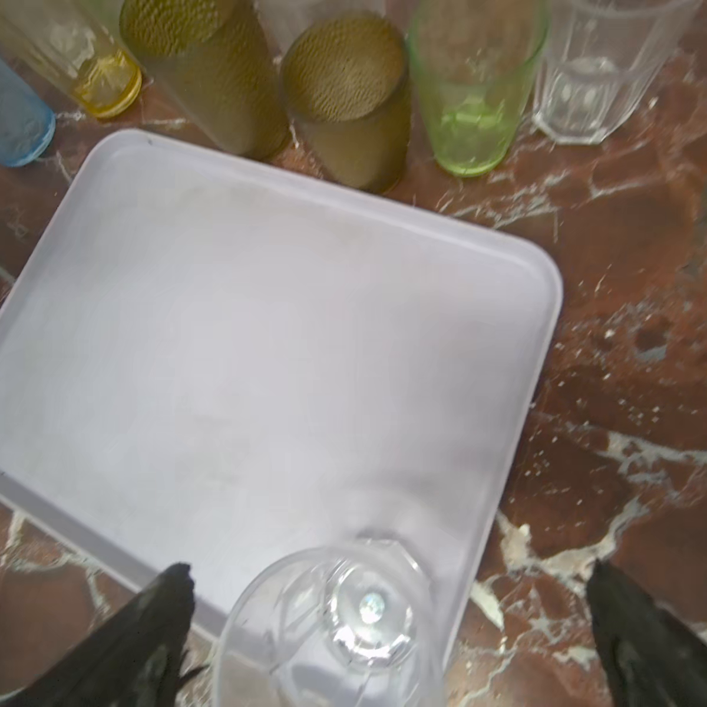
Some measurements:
**Which way — right or left — should the gripper move to line up with the dark amber tumbler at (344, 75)?**
left

**Straight-line check: does the tray at (250, 379) lie within 40 cm of the fingertips? (Y/N)**
Y

**Which way, up or down in the image, would the tray at (250, 379) have to slide to end up at the dark amber tumbler?**
up

